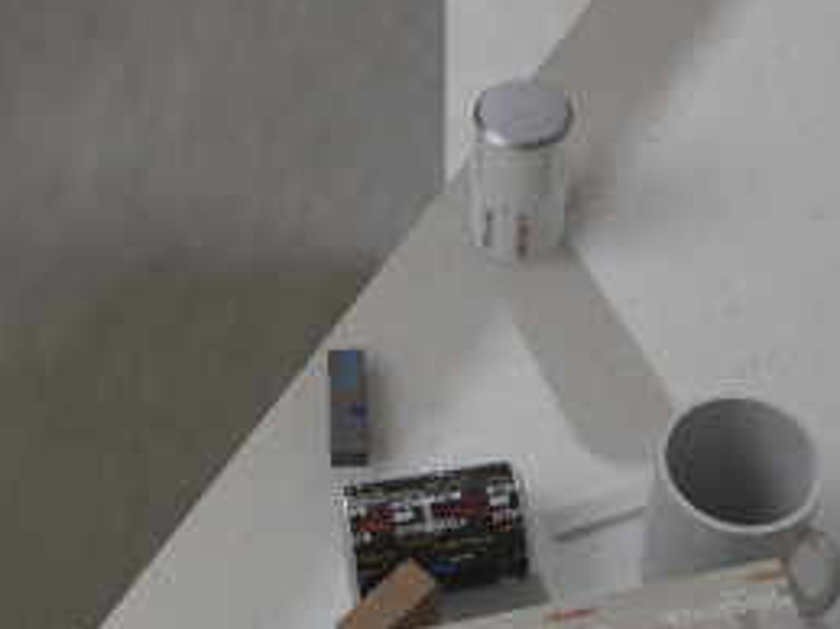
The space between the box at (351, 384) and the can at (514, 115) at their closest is 12.6 cm.
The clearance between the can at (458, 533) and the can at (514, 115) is 19.4 cm.
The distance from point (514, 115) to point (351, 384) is 20.7 cm.
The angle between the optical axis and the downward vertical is 38°.
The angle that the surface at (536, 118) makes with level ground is 0°.
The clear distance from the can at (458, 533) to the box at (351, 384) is 4.4 cm.
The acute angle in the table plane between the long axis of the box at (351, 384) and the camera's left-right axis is 87°.
